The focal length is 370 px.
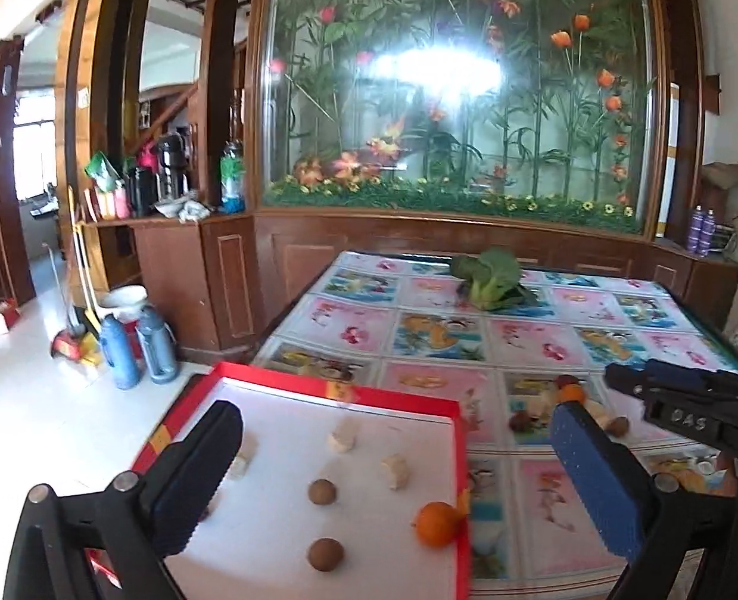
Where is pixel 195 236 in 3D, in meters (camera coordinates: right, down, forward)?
(-0.726, -0.260, 1.390)

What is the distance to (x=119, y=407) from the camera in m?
1.323

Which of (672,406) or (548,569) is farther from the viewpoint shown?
(548,569)

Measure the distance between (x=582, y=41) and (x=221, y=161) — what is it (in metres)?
1.621

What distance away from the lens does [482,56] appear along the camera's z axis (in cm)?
117.6

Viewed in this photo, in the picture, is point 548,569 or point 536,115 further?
point 536,115

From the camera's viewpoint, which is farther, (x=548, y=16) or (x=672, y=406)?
(x=548, y=16)

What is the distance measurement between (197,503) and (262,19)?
1710 millimetres

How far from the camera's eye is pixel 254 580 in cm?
18.7

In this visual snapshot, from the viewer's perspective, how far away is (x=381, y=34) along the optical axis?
1194 millimetres

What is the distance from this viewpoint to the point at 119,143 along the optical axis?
157.3cm

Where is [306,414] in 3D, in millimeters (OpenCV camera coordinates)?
(-63, 114, 350)

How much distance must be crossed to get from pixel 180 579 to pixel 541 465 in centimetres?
32.0

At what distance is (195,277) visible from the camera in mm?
1475

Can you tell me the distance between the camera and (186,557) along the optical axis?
191mm

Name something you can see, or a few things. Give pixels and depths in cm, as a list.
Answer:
- red-rimmed white tray (462, 504): 23.7 cm
- wooden cabinet (221, 277): 151.9 cm

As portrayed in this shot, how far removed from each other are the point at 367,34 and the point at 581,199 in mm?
1143

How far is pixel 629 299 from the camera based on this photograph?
624 millimetres
